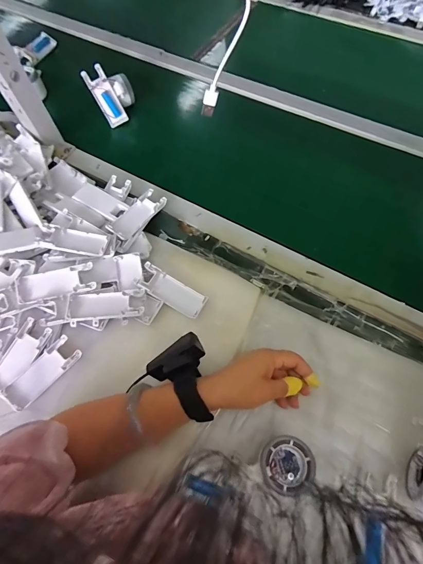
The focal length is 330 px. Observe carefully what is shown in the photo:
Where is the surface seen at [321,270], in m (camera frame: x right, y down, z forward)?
(0.169, -0.018, 0.504)

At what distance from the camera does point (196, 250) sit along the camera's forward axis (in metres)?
0.529

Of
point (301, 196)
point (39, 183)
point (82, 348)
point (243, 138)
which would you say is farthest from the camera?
point (301, 196)

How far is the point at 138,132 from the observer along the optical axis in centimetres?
70.2

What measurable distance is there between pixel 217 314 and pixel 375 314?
229mm

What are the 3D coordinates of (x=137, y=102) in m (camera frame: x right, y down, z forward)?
(-0.157, -0.383, 0.701)

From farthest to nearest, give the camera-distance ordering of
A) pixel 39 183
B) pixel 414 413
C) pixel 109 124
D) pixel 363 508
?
1. pixel 109 124
2. pixel 39 183
3. pixel 414 413
4. pixel 363 508

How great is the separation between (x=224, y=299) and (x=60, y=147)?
1.485ft

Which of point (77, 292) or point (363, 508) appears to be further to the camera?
point (77, 292)

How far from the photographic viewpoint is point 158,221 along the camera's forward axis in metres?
0.552

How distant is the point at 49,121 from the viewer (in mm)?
610

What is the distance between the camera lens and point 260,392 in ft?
1.213

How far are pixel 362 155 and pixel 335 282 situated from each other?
44.0 cm

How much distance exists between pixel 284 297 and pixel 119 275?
24.8cm

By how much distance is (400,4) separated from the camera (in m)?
0.779

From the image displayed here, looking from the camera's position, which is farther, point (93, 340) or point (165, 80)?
point (165, 80)

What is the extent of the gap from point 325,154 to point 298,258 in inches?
15.53

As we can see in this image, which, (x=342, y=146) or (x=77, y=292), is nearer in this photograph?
(x=77, y=292)

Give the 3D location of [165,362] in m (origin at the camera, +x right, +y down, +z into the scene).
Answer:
(-0.055, 0.097, 0.397)

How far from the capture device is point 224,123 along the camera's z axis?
72.0cm

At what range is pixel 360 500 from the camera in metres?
0.378

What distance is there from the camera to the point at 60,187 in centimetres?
56.8

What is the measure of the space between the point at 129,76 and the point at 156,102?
9.6 cm
